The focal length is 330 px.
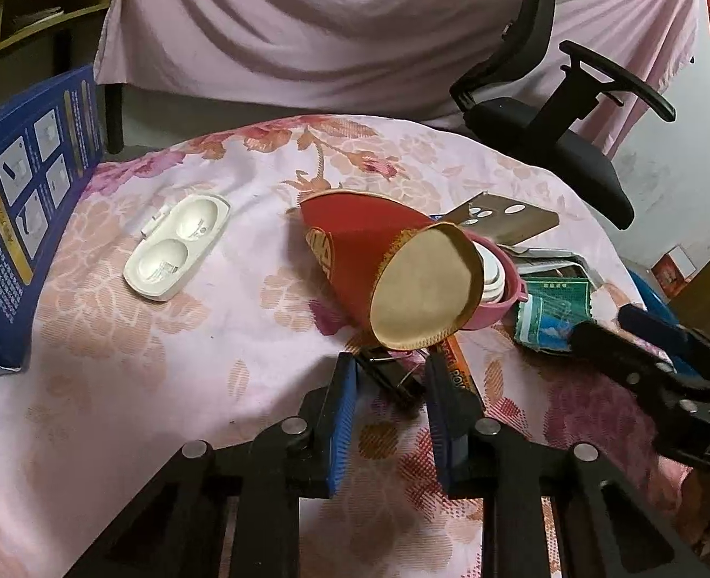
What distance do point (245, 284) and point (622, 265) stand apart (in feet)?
1.046

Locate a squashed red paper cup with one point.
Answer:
(413, 281)

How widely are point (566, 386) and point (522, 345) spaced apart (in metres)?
0.033

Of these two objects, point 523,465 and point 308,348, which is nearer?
point 523,465

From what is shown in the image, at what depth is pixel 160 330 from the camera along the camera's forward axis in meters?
0.112

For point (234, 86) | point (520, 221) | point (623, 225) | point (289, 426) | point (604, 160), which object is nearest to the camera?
point (289, 426)

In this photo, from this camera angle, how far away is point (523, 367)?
0.142 metres

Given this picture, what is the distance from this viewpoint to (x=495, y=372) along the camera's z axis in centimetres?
13.7

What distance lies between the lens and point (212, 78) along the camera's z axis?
29.80 inches

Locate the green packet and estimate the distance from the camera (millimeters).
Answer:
[548, 314], 157 millimeters

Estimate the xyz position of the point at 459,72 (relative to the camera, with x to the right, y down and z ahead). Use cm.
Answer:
(29.8, -64.6, 79.9)

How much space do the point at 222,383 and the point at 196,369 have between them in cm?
1.1

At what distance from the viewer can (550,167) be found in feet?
1.667

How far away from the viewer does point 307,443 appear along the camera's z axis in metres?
0.076

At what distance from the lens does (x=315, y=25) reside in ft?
2.255

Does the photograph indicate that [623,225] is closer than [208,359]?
No

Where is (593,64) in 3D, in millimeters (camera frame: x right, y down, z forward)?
(376, -366, 338)

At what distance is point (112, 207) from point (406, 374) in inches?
6.76

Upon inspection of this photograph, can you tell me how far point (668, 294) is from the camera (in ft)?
4.867

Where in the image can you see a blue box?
(13, 217)

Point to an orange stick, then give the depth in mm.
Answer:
[461,363], 134 mm
